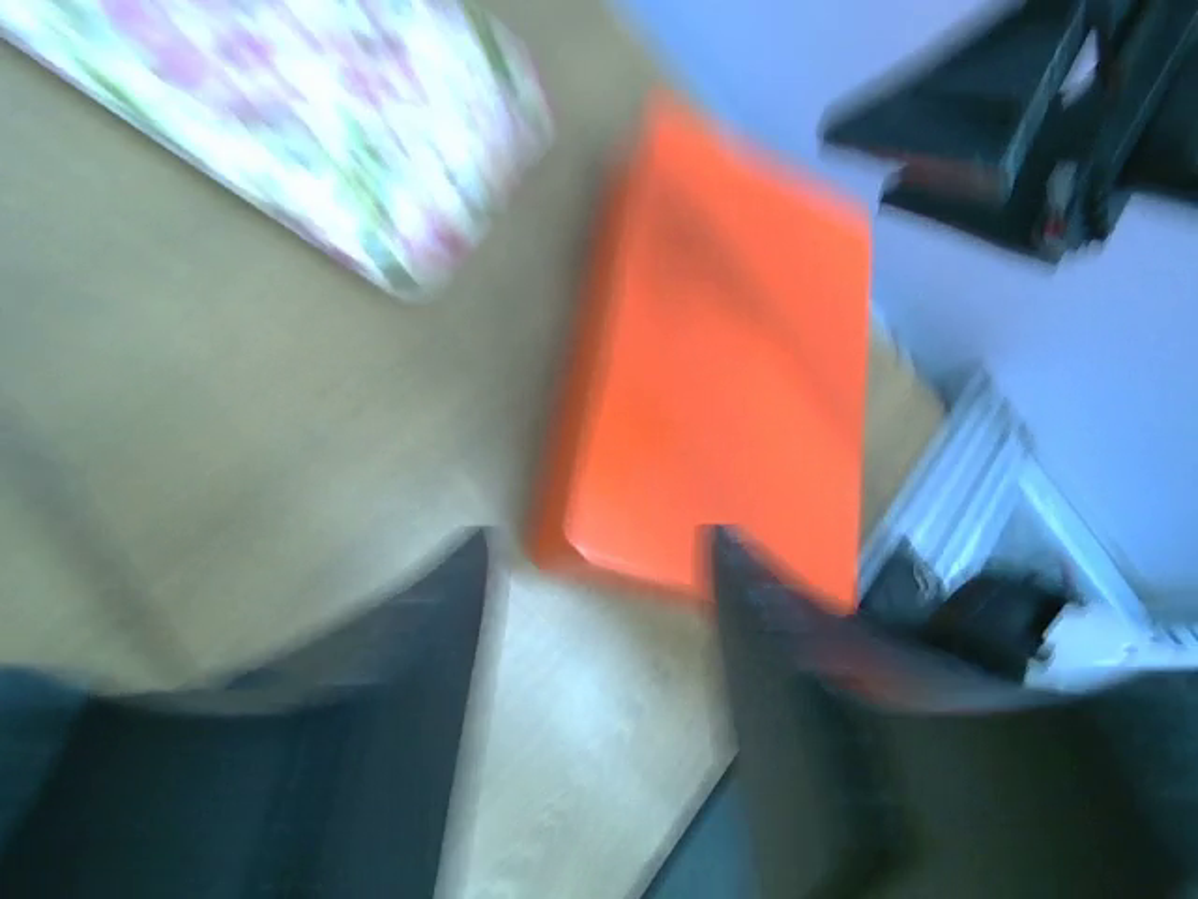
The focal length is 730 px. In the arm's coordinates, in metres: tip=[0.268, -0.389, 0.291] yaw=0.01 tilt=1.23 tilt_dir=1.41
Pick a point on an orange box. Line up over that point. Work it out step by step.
Orange box: pixel (714, 411)
Where the gripper would land: (373, 623)
Offset right in the image ≈ 0.182 m
Offset up in the image ≈ 0.127 m
Image right, in the arm's axes = (cos(yaw), sin(yaw)) = (cos(0.01), sin(0.01)) = (1.000, 0.010)
Image up, in the arm's axes = (-sin(yaw), cos(yaw)) = (-0.010, 1.000)
Move = offset right × image right + offset up × image up = 0.182 × (1.000, 0.010) + 0.127 × (-0.010, 1.000) = (0.181, 0.129) m
Target = tip + move = (0.268, -0.389) + (0.181, 0.129) = (0.449, -0.260) m
Distance to move = √(0.181² + 0.129²) = 0.222 m
Lined up before the move (within 0.02 m)? 0.222 ≥ 0.02, so no
